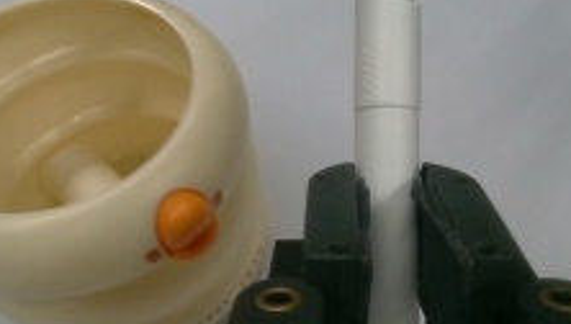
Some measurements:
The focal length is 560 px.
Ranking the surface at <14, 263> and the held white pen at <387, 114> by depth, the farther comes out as the surface at <14, 263>.
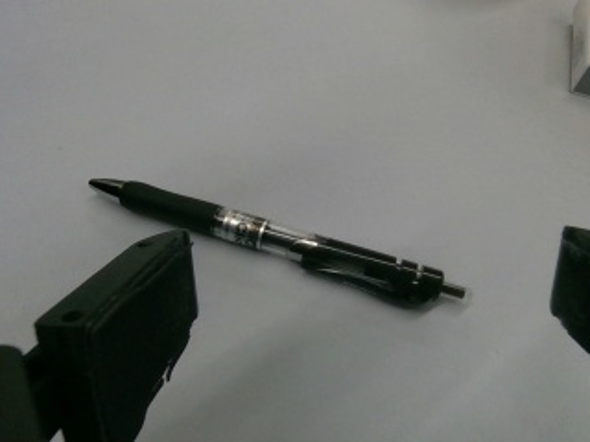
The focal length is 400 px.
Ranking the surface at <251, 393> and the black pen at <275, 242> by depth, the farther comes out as the black pen at <275, 242>.
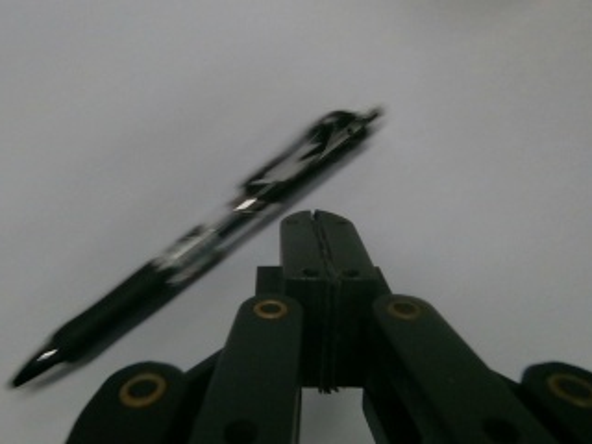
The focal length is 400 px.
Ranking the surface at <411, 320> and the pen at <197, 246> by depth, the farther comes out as the pen at <197, 246>.
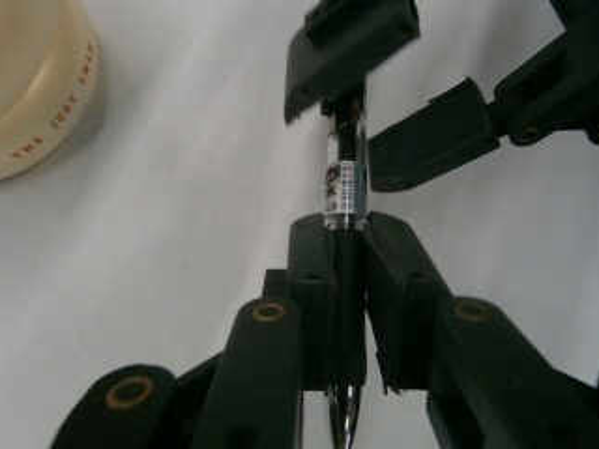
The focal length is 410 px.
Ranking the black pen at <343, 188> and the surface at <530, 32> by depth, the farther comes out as the surface at <530, 32>.
